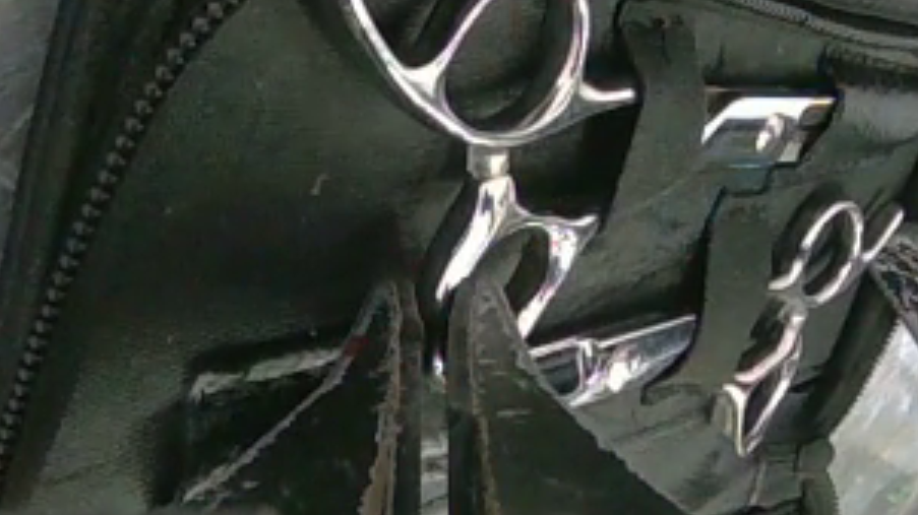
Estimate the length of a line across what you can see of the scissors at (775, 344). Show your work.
Physical size ≈ 5.2 cm
Endpoints: (722, 428), (862, 210)
Size in the image = √((862 - 722)² + (428 - 210)²) = 259 px
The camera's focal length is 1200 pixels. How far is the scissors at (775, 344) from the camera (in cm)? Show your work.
Depth = focal length × physical size / size in the image = 1200 × 5.2 / 259 = 24.1 cm
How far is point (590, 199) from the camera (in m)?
0.176
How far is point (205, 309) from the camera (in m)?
0.132
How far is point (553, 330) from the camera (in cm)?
18.4
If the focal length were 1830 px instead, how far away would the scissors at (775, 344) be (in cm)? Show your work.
Depth = focal length × physical size / size in the image = 1830 × 5.2 / 259 = 36.7 cm
